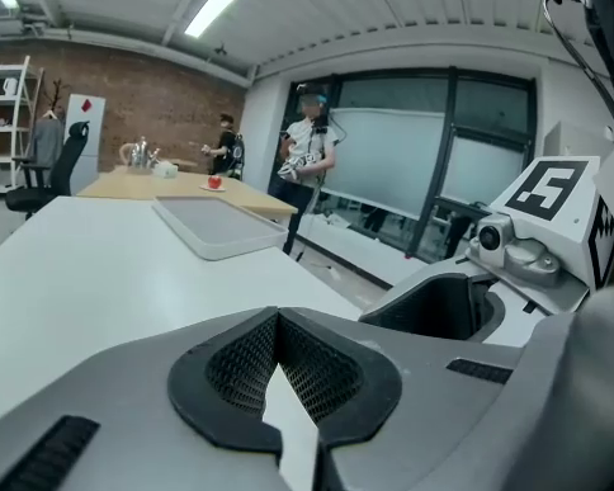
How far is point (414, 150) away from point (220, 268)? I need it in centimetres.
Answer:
243 centimetres.
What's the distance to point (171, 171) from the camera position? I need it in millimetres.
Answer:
978 millimetres.
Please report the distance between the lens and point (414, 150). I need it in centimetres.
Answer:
196 centimetres.
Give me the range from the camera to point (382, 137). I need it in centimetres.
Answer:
214 centimetres.
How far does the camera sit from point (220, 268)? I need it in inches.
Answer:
13 inches.
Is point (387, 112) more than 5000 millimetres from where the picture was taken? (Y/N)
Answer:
N.
